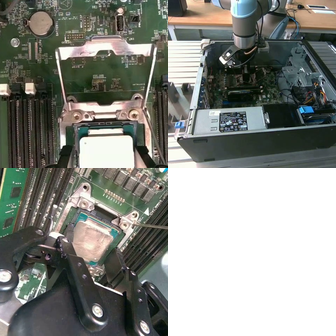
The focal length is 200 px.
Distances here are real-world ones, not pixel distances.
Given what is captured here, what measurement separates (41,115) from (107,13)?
103mm

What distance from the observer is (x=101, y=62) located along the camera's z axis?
6.48 inches

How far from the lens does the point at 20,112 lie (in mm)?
164

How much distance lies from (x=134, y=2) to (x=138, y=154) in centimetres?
12.1

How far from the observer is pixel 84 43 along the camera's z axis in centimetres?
16.5

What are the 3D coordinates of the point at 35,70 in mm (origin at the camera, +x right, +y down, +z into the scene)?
(-41, -12, 167)

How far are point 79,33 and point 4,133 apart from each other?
0.347ft

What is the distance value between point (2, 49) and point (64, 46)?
0.175ft

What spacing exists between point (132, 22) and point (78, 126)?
3.73 inches

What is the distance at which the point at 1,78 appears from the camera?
168 mm

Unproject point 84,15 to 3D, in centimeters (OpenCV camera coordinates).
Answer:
(0.1, -5.8, 16.5)

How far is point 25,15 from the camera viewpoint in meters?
0.168

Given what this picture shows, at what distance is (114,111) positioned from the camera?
15.6 cm

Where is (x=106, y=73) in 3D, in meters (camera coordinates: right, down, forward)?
(0.019, -0.009, 0.164)

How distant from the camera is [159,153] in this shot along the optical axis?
160 millimetres

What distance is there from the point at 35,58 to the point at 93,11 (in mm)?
65

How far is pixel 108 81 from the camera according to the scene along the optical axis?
164mm

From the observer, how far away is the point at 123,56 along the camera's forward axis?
0.164m
